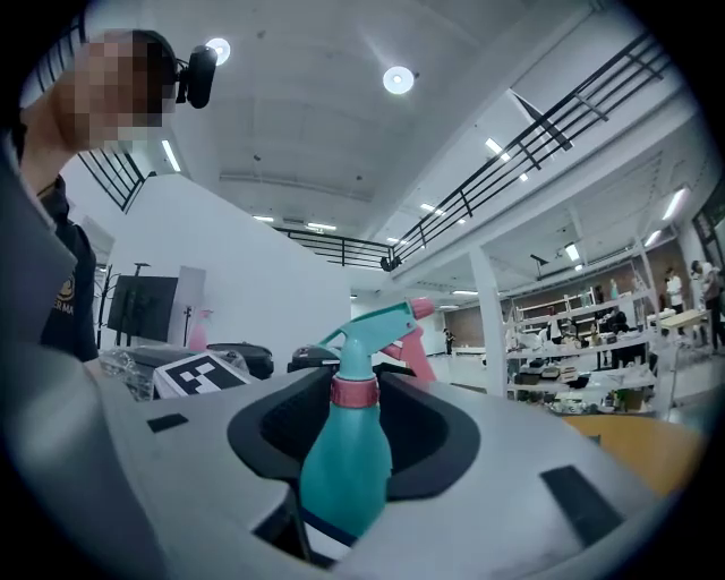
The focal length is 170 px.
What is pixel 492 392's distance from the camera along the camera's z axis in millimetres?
1684

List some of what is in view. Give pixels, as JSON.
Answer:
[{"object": "spray bottle", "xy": [346, 466]}, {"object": "pink collar", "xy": [354, 391]}]
